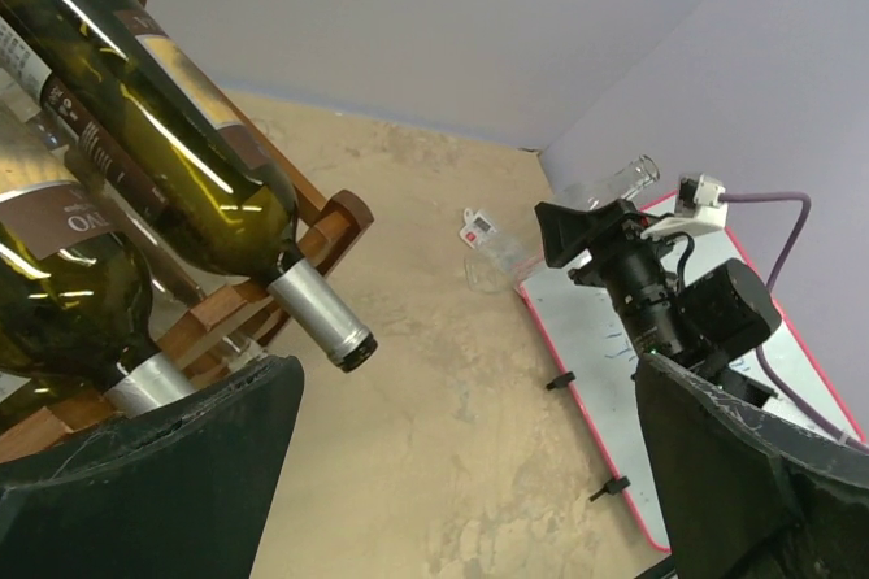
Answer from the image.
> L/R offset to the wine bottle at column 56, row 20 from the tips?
8.0 inches left
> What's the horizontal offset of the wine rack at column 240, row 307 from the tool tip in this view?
5.0 inches left
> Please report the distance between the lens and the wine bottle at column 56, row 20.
Roughly 10.4 inches
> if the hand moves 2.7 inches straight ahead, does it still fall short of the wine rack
Yes
